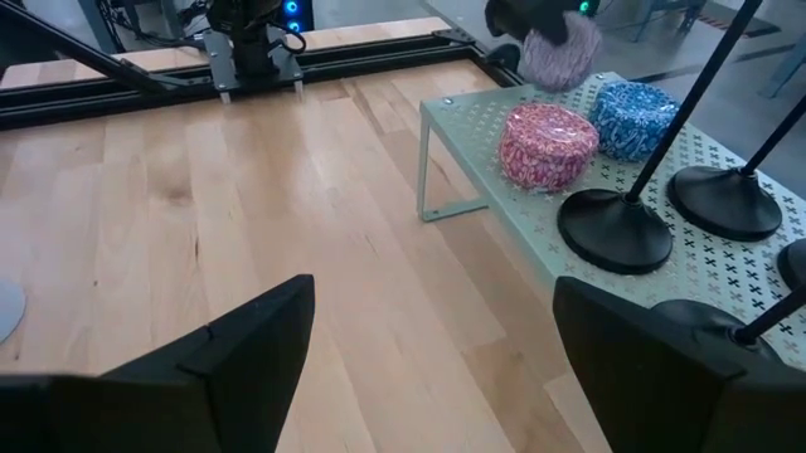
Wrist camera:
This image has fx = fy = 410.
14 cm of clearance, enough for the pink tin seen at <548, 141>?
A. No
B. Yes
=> B
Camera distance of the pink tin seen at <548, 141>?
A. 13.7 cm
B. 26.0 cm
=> B
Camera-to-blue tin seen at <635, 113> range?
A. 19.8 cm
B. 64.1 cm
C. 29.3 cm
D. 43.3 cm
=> C
